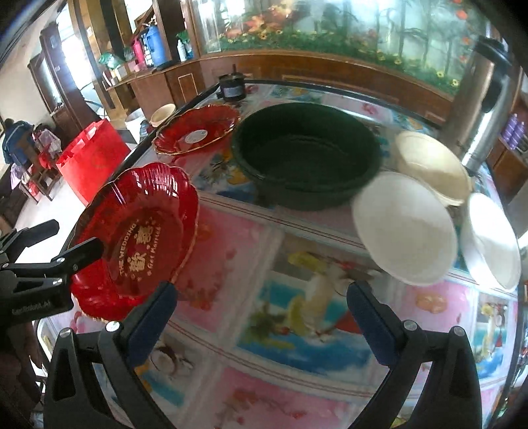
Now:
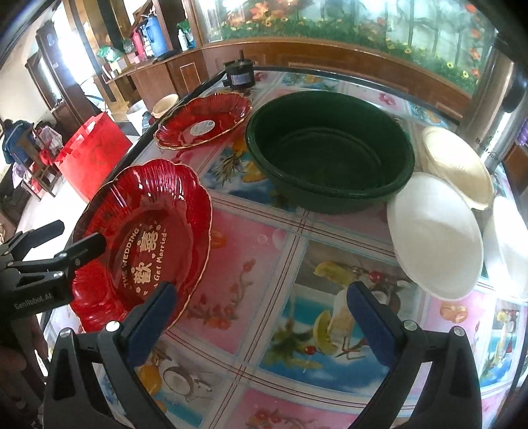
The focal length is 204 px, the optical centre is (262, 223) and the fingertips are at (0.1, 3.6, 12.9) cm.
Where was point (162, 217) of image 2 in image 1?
[157, 213]
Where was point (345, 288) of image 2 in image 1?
[317, 277]
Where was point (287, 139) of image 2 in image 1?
[270, 145]
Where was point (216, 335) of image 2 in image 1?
[199, 316]
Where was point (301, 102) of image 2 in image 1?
[284, 113]
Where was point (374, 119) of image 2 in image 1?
[348, 126]
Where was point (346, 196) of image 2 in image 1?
[319, 194]
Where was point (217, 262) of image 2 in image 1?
[203, 252]
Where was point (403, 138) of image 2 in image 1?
[373, 141]
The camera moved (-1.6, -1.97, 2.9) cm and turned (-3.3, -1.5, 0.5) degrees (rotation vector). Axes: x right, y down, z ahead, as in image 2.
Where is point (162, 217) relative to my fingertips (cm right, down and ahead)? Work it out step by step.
Match in image 1: (157, 213)
Lens distortion: small
Without the rotation = (157, 213) rotated by (3.3, 1.5, -0.5) degrees = (163, 202)
Disparity in y = 202 − 217 = -15 px
Pixels from centre = 202 − 223 = -21 px
Depth = (focal length × move down − pixels from centre × move ahead) ÷ disparity = (204 × (-1.97) − (-21) × 2.9) ÷ (-15) = (-401.88 − (-60.9)) ÷ (-15) = -340.98 ÷ (-15) = 22.7 cm
Right of the camera ≈ -12.1 cm
Down from the camera ≈ -0.7 cm
From the fingertips = (right, down, depth) − fingertips = (-12.1, -0.7, 22.7) − (0.1, 3.6, 12.9) = (-12.2, -4.3, 9.8) cm
Would the fingertips close on that exact spot? no
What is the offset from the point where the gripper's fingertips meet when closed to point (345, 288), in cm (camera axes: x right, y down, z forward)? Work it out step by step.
Match in image 1: (317, 277)
Lens distortion: too large to triangulate
Depth by eye ≈ 17.8 cm
Right of the camera ≈ 8.0 cm
Down from the camera ≈ 6.3 cm
From the fingertips = (right, down, depth) − fingertips = (8.0, 6.3, 17.8) − (0.1, 3.6, 12.9) = (7.9, 2.7, 4.9) cm
Would the fingertips close on that exact spot? no
